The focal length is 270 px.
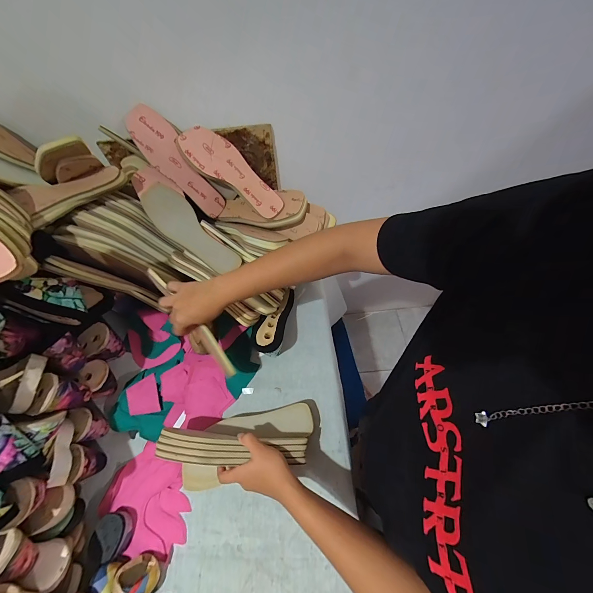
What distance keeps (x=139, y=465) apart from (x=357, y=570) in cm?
41.9

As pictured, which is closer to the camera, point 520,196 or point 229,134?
point 520,196

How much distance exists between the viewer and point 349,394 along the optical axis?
1.15 meters

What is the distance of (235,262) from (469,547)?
0.52 meters

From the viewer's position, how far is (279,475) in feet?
1.25

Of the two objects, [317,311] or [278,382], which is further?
[317,311]

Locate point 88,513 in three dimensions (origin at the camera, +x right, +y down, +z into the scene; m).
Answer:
(-0.354, 0.369, 0.468)

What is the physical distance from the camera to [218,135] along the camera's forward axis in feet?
1.82

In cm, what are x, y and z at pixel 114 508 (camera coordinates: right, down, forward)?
(-31.4, 36.6, 47.4)

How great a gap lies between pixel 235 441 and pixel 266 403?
0.443ft

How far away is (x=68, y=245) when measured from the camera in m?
0.51

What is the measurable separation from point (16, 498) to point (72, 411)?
0.16 m

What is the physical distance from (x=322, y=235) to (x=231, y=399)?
1.271 ft

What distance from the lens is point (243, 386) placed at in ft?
1.88

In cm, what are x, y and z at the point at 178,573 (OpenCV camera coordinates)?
(-18.9, 44.2, 43.9)

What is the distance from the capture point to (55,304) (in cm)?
46.1

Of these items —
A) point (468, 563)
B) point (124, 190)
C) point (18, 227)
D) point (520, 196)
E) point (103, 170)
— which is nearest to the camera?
point (468, 563)

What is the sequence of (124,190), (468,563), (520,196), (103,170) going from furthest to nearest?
(124,190)
(103,170)
(520,196)
(468,563)

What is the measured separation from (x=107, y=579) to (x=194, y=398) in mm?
271

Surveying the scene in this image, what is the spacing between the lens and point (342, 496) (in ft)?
1.53

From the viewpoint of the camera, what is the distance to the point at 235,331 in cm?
60.1

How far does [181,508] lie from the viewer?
1.575 ft

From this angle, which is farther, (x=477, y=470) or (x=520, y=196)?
(x=520, y=196)
